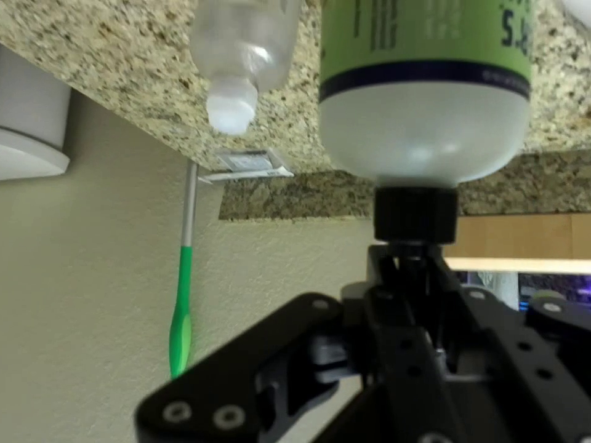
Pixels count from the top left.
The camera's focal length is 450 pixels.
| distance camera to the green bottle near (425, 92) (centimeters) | 11.8 |
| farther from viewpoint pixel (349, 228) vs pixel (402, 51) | pixel (349, 228) |
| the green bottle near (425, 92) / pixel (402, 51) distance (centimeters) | 1.3 |
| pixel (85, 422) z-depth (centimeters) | 84.3 |
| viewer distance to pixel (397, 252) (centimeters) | 14.2 |
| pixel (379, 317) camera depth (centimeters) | 11.2 |
